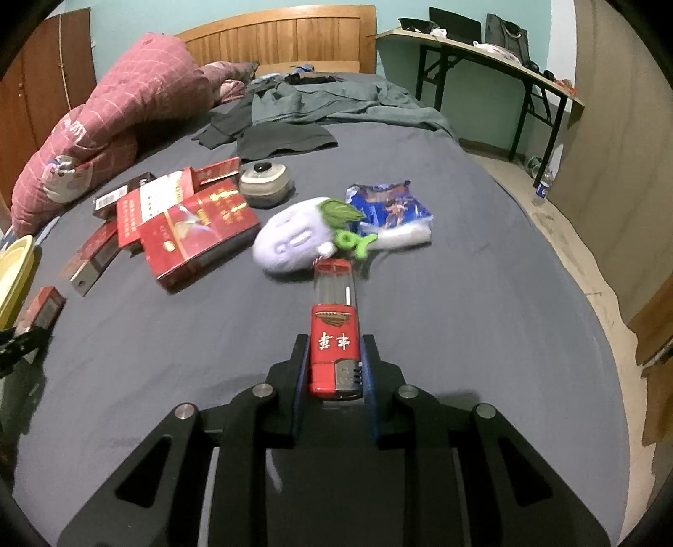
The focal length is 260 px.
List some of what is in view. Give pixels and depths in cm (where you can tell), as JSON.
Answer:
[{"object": "desk", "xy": [483, 54]}, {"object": "round grey tin", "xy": [265, 181], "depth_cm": 21.3}, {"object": "blue packet", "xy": [389, 205], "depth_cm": 18.1}, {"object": "pale purple plush toy", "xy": [294, 241], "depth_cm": 14.7}, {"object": "red lighter", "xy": [335, 332], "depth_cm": 11.8}]

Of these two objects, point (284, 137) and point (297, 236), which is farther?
point (284, 137)

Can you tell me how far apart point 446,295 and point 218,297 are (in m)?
0.151

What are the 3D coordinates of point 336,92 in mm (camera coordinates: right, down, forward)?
(8, -416, 476)

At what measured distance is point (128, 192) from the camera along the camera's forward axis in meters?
0.197

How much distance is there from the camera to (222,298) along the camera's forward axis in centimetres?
16.1

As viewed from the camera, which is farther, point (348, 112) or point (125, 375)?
point (348, 112)

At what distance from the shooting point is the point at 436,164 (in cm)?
29.1

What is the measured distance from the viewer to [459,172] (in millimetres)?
283

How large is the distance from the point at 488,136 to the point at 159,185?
1.959 m

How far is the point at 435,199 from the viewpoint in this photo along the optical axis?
0.234 m

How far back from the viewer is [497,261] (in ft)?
0.583

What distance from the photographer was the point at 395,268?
0.173 meters

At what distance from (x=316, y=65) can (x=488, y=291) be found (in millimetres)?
1563

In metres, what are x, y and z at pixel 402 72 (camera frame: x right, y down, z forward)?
(0.416, -1.234, 1.157)

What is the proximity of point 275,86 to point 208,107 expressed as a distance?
7.72 inches

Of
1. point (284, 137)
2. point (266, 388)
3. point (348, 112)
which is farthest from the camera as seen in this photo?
point (348, 112)

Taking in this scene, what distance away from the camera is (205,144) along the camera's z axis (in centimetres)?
37.3
